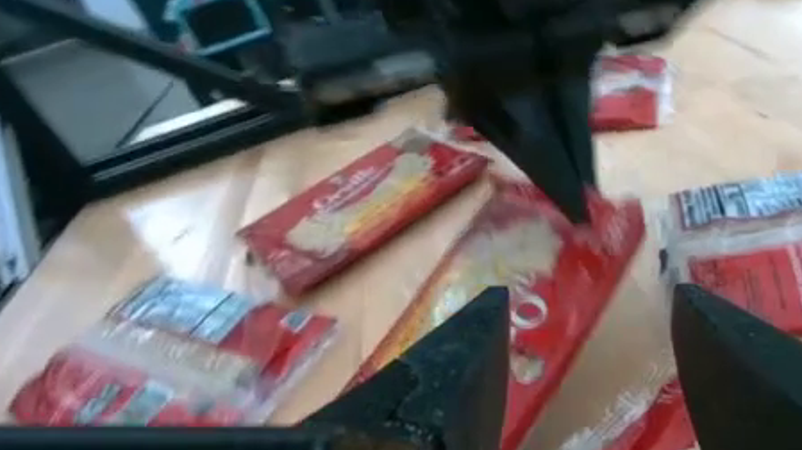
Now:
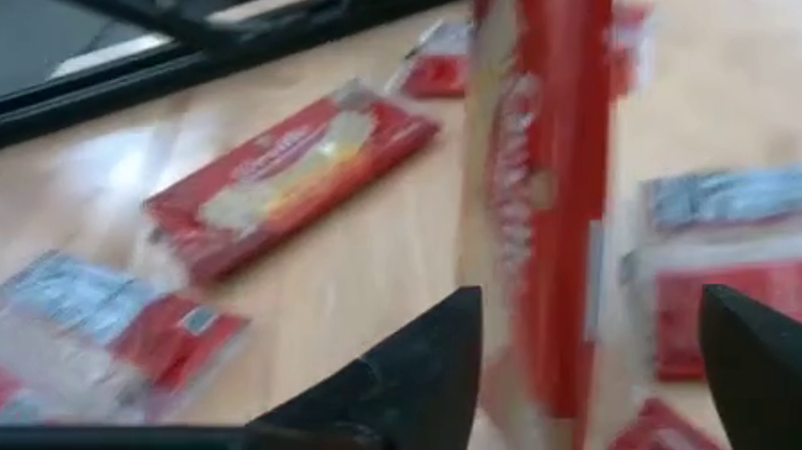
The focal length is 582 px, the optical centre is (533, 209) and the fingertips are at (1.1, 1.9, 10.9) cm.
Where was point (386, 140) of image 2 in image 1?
[445, 173]
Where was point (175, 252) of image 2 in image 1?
[269, 270]
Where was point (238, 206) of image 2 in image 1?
[320, 231]
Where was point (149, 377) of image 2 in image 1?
[258, 365]
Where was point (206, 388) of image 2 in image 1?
[306, 372]
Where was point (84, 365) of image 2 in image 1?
[201, 359]
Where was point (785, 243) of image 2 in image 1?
[796, 230]
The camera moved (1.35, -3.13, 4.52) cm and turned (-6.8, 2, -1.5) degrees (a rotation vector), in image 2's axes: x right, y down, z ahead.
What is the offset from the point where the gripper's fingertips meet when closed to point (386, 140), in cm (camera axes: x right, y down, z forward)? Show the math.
Same point in image 1: (445, 173)
Lens distortion: small
Corrected for the turn = (445, 173) rotated by (6.8, -2, 1.5) degrees = (425, 100)
Shift in y = 100 - 140 = -40 px
Pixels from centre = 100 - 209 = -109 px
Depth = (focal length * move down - pixels from centre * move ahead) / shift = (582 * (-3.13) - (-109) * 4.52) / (-40) = (-1821.66 - (-492.68)) / (-40) = -1328.98 / (-40) = 33.2 cm
Right of the camera = (x - centre x) * depth / focal length = (386 - 533) * 33.2 / 582 = -8.4 cm
Down from the camera = (y - centre y) * depth / focal length = (140 - 209) * 33.2 / 582 = -3.9 cm
Offset = (right, down, depth) - fingertips = (-8.4, -3.9, 33.2) - (1.1, 1.9, 10.9) = (-9.5, -5.8, 22.3) cm
Between the fingers? no
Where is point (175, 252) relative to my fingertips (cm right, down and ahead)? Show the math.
Same point in image 1: (269, 270)
Lens distortion: small
Corrected for the turn = (269, 270) rotated by (6.8, -2, 1.5) degrees = (245, 194)
Shift in x = 245 - 175 = 70 px
Pixels from centre = 245 - 533 = -288 px
Depth = (focal length * move right - pixels from centre * move ahead) / shift = (582 * 1.35 - (-288) * 4.52) / 70 = (785.7 - (-1301.76)) / 70 = 2087.46 / 70 = 29.8 cm
Right of the camera = (x - centre x) * depth / focal length = (175 - 533) * 29.8 / 582 = -18.3 cm
Down from the camera = (y - centre y) * depth / focal length = (252 - 209) * 29.8 / 582 = 2.2 cm
Offset = (right, down, depth) - fingertips = (-18.3, 2.2, 29.8) - (1.1, 1.9, 10.9) = (-19.4, 0.3, 18.9) cm
Between the fingers? no
